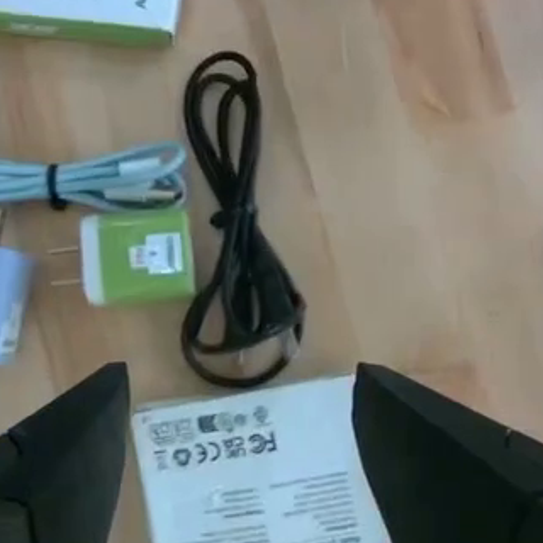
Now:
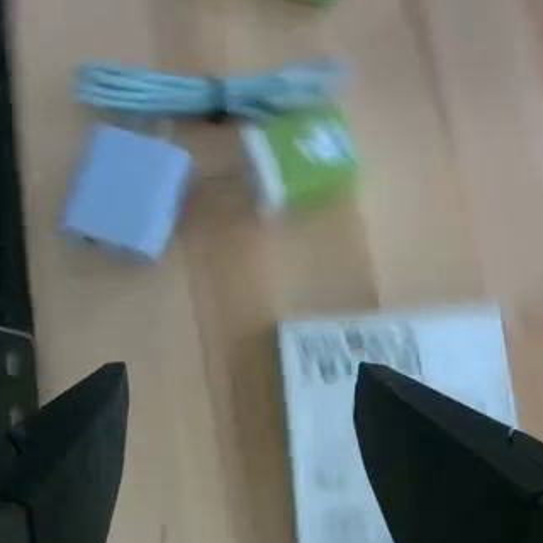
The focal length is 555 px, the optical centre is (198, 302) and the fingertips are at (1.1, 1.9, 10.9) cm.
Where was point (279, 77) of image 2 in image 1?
[114, 162]
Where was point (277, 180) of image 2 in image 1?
[101, 291]
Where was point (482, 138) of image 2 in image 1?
[343, 187]
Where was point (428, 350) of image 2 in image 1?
[281, 427]
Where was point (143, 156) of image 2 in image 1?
out of view
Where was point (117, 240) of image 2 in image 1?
out of view
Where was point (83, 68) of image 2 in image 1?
out of view
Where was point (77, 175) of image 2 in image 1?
out of view
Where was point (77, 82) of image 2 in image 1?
out of view
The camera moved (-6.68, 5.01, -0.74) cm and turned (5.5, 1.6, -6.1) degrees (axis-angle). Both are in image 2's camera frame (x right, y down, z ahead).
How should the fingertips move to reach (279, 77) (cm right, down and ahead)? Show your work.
In image 1: (114, 162)
Lens distortion: small
With the camera's turn undone = (114, 162) rotated by (-5.5, -1.6, 6.1) degrees = (112, 208)
Parallax in x = 112 - 279 = -167 px
Pixels from centre = 112 - 198 = -86 px
Depth = (focal length · move right - pixels from centre · move ahead) / parallax = (555 · (-6.68) - (-86) · (-0.74)) / (-167) = (-3707.4 - 63.64) / (-167) = -3771.04 / (-167) = 22.6 cm
Right of the camera = (x - centre x) · depth / focal length = (279 - 198) · 22.6 / 555 = 3.3 cm
Down from the camera = (y - centre y) · depth / focal length = (77 - 302) · 22.6 / 555 = -9.2 cm
Offset = (right, down, depth) - fingertips = (3.3, -9.2, 22.6) - (1.1, 1.9, 10.9) = (2.2, -11.1, 11.7) cm
If I closed now, would that point be between the fingertips? no
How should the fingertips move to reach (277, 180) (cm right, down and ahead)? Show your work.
In image 1: (101, 291)
Lens distortion: small
With the camera's turn undone = (101, 291) rotated by (-5.5, -1.6, 6.1) degrees = (84, 333)
Parallax in x = 84 - 277 = -193 px
Pixels from centre = 84 - 198 = -114 px
Depth = (focal length · move right - pixels from centre · move ahead) / parallax = (555 · (-6.68) - (-114) · (-0.74)) / (-193) = (-3707.4 - 84.36) / (-193) = -3791.76 / (-193) = 19.6 cm
Right of the camera = (x - centre x) · depth / focal length = (277 - 198) · 19.6 / 555 = 2.8 cm
Down from the camera = (y - centre y) · depth / focal length = (180 - 302) · 19.6 / 555 = -4.3 cm
Offset = (right, down, depth) - fingertips = (2.8, -4.3, 19.6) - (1.1, 1.9, 10.9) = (1.7, -6.2, 8.7) cm
If I closed now, would that point be between the fingertips? no
